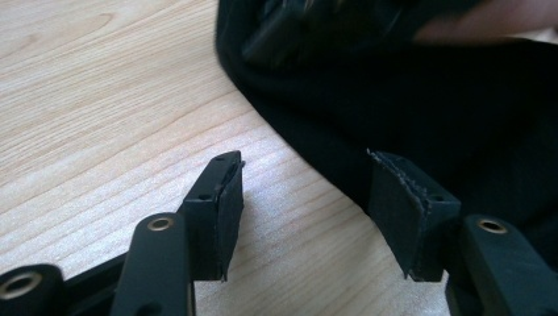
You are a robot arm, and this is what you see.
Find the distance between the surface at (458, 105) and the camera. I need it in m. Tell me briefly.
The camera is separated from the surface at (458, 105) by 0.12 m.
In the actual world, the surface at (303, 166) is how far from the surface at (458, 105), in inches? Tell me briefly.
The surface at (303, 166) and the surface at (458, 105) are 3 in apart.
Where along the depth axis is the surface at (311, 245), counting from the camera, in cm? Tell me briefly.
The surface at (311, 245) is at a depth of 10 cm.
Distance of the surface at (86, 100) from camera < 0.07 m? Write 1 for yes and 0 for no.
0
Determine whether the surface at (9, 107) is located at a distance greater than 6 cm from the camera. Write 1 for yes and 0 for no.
1
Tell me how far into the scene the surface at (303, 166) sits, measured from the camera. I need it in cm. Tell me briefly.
From where the picture was taken, the surface at (303, 166) is about 12 cm away.
